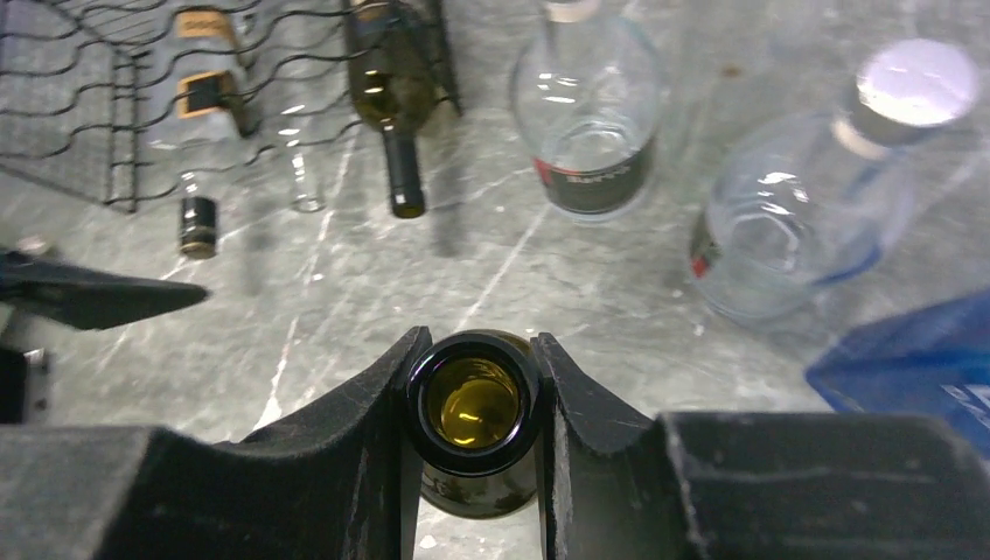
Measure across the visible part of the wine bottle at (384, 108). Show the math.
Real size ≈ 6.4 cm
Endpoints: (356, 109), (433, 107)
Apparent size = √((433 - 356)² + (109 - 107)²) = 77 px
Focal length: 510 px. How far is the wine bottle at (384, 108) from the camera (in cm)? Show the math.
Depth = focal length × real size / apparent size = 510 × 6.4 / 77 = 42.4 cm
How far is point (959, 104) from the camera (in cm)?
16.0
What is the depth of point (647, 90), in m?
0.281
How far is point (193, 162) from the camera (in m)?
0.524
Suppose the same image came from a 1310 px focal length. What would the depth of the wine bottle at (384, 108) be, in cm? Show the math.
Depth = focal length × real size / apparent size = 1310 × 6.4 / 77 = 108.9 cm
